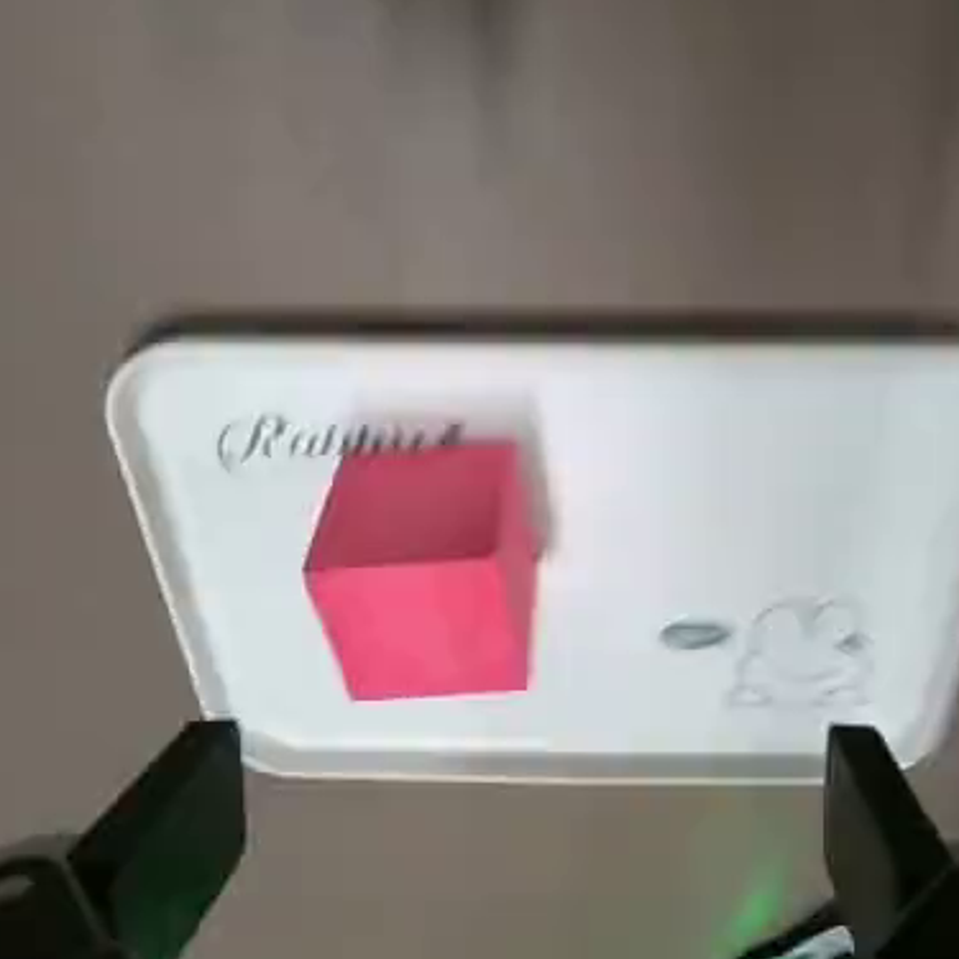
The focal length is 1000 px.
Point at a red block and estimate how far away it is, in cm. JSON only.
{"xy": [420, 569], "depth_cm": 30.0}
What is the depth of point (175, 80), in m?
0.28
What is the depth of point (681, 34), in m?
0.27
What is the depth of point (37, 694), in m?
0.42
